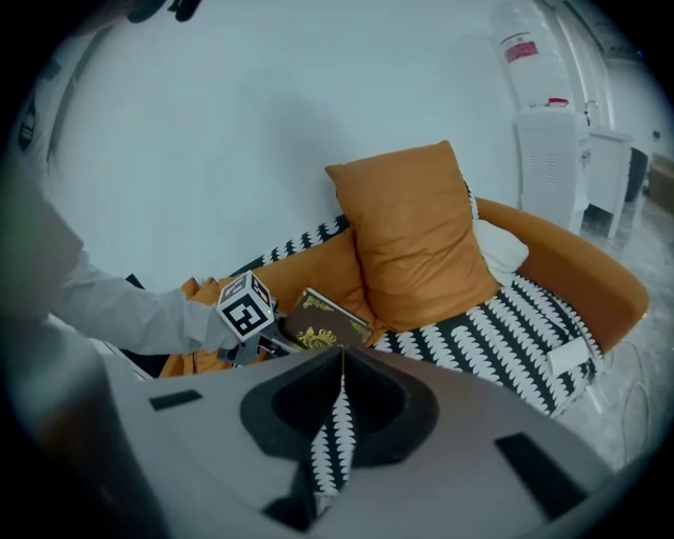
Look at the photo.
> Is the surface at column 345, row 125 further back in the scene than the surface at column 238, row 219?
no
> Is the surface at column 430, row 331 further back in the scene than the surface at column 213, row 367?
no
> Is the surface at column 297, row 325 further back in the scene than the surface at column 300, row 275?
no
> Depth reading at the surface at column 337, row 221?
20.7 in
